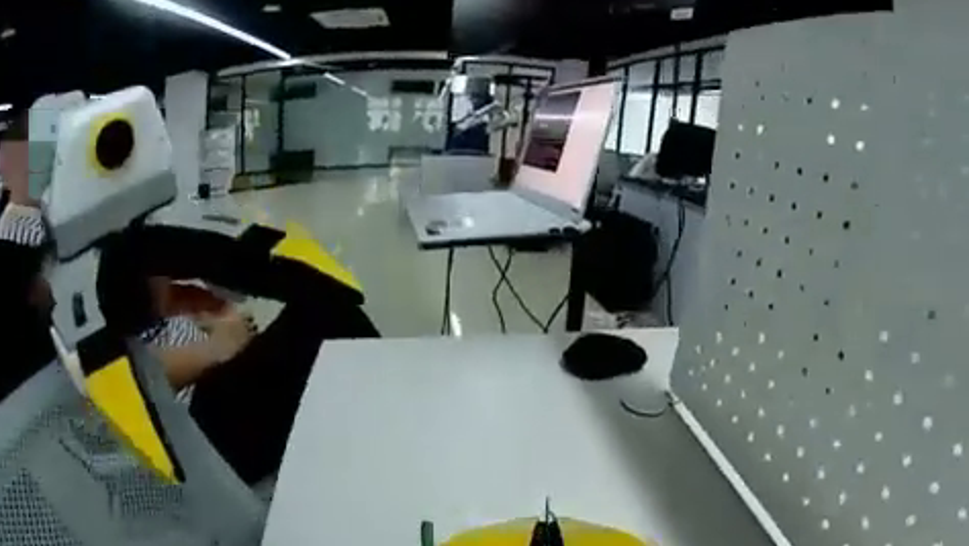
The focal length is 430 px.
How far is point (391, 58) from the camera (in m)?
4.74
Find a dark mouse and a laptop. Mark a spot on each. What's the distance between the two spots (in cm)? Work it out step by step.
Dark mouse: pixel (593, 356), depth ≈ 49.8 cm
Laptop: pixel (544, 203), depth ≈ 76.0 cm
Difference across the image ≈ 25.5 cm
Depth difference = 76.0 - 49.8 = 26.2 cm
Straight-line distance = √(difference across the image² + depth difference²) = √(25.5² + 26.2²) = 36.6 cm
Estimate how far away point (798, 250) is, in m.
0.26
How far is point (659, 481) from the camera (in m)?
0.34
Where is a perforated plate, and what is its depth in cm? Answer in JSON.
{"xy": [863, 371], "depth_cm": 20.7}
